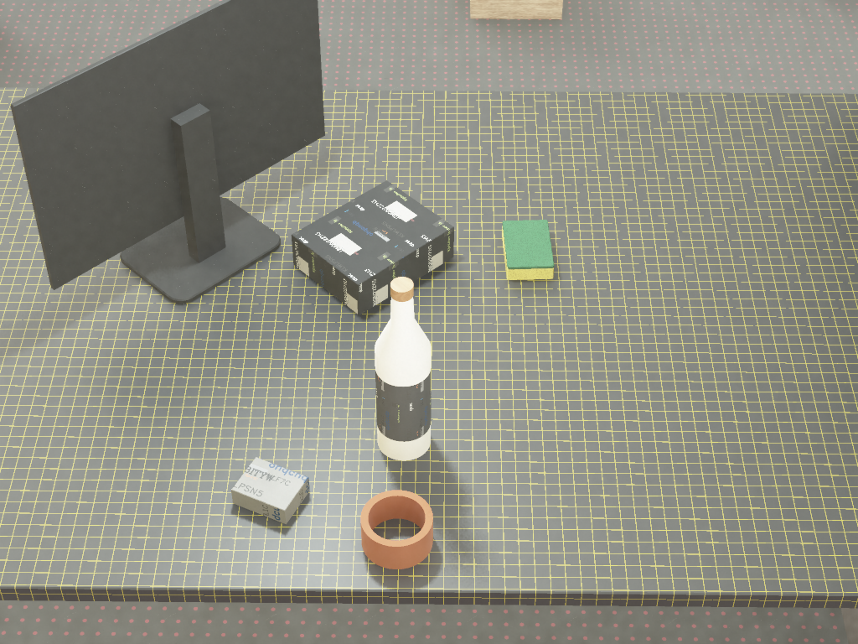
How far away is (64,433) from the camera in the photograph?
2256 mm

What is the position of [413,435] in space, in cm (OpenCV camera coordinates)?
(-2.2, 15.8, 218.8)

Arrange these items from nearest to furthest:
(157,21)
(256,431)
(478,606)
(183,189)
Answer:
(256,431) → (183,189) → (478,606) → (157,21)

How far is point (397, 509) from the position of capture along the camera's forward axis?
213.2 cm

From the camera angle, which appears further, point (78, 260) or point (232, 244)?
point (232, 244)

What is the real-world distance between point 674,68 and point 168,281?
2.28 m

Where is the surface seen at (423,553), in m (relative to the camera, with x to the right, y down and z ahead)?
(-0.007, 0.307, 2.086)

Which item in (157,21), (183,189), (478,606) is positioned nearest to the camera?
(183,189)

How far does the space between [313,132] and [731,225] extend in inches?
27.71

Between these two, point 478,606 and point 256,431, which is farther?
point 478,606

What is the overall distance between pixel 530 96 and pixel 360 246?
56.9cm

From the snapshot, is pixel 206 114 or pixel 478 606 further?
pixel 478 606

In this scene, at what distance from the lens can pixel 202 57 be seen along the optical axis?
2.32 meters

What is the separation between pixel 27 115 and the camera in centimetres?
213.5

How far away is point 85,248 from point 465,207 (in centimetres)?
64.1

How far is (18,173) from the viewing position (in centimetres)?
268.6

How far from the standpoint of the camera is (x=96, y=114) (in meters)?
2.23

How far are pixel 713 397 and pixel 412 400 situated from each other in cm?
47.1

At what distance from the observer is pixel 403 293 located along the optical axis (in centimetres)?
203.0

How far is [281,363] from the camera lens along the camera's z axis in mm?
2359

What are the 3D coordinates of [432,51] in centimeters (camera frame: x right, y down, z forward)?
(1.1, -75.9, 442.7)

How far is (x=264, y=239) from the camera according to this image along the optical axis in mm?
2549

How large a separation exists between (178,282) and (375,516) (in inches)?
22.72
